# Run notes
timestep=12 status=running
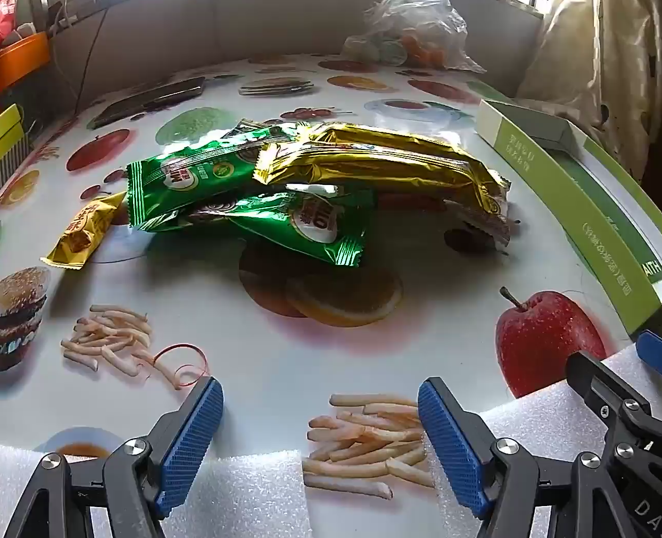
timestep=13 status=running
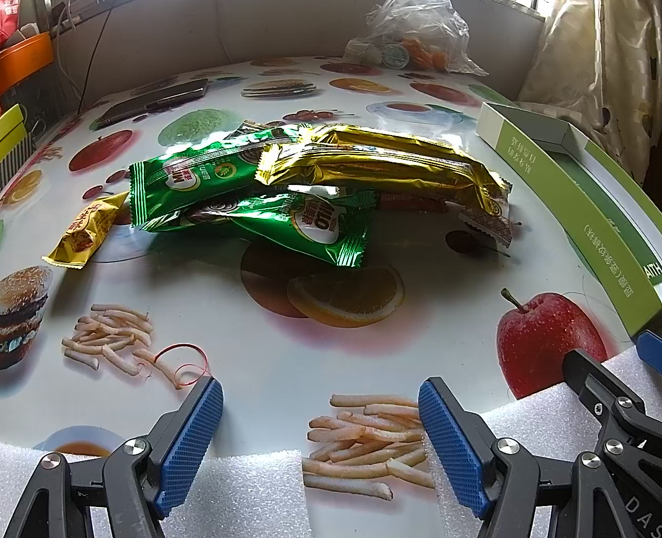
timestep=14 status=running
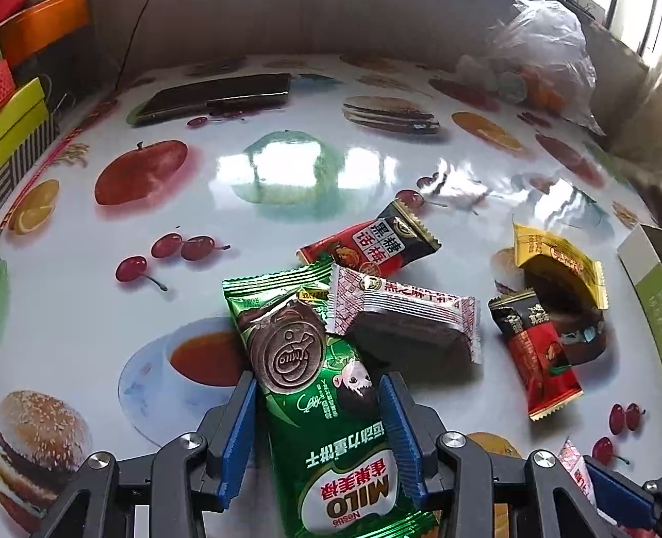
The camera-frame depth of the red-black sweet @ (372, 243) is 15.5 cm.
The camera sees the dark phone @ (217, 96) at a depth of 27.3 cm.
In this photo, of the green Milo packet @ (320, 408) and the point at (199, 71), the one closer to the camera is the green Milo packet @ (320, 408).
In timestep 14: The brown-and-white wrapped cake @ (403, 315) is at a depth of 12.6 cm.
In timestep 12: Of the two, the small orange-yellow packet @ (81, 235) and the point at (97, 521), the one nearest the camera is the point at (97, 521).
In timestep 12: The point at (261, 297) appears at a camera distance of 14.5 cm.
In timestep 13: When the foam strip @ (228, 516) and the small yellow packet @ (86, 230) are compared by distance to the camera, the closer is the foam strip.
